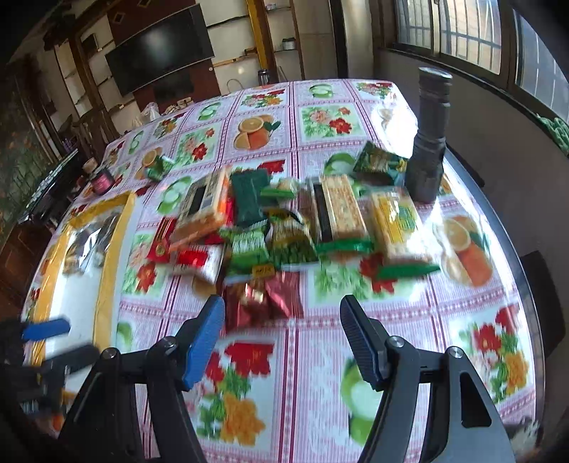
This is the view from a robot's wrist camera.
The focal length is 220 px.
Prompt: Quick one: depth of the spot at pixel (x=456, y=328) (millimetres)?
Response: It's about 128 millimeters away.

Prompt: Quick one: depth of the spot at pixel (x=274, y=157) (millimetres)?
Response: It's about 300 millimeters away.

Prompt: Quick one: depth of the spot at pixel (x=406, y=352) (millimetres)?
Response: It's about 65 millimeters away.

Prompt: Quick one: depth of the spot at pixel (x=232, y=220) (millimetres)?
Response: It's about 226 millimeters away.

Prompt: Quick one: depth of the spot at pixel (x=336, y=94) (millimetres)?
Response: It's about 340 millimeters away.

Prompt: Quick one: depth of the spot at pixel (x=131, y=324) (millimetres)?
Response: It's about 177 millimeters away.

Prompt: Quick one: depth of the spot at pixel (x=144, y=223) (millimetres)?
Response: Its depth is about 269 millimeters.

